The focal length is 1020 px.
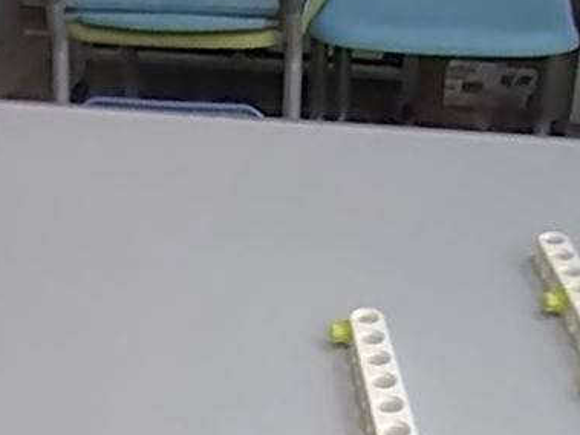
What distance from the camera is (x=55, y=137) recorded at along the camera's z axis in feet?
1.48

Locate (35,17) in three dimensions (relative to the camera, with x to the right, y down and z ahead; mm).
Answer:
(-624, -490, 2466)

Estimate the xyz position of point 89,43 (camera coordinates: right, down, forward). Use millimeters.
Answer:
(-322, -279, 1617)

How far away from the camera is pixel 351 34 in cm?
143.4

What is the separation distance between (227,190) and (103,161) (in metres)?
0.06

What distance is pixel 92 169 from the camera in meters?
0.45

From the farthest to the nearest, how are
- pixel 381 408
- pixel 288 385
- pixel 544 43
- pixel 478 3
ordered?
pixel 478 3, pixel 544 43, pixel 288 385, pixel 381 408

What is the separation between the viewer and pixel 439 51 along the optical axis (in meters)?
1.44

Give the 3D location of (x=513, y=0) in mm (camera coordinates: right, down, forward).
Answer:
(341, -331, 1570)

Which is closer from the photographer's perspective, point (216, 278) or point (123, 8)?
point (216, 278)

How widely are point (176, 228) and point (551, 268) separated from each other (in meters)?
0.17

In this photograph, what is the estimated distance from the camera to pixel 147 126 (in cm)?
44.9

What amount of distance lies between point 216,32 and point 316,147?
1.10 meters

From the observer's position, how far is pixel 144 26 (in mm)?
1595

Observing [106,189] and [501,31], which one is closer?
[106,189]

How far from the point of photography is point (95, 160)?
44.6cm

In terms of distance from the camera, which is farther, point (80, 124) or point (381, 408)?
point (80, 124)

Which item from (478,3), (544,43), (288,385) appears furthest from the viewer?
(478,3)

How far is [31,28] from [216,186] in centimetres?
217.2

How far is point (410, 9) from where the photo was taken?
1511 mm

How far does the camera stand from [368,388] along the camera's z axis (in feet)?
0.87

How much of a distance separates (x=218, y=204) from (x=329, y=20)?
1080 millimetres
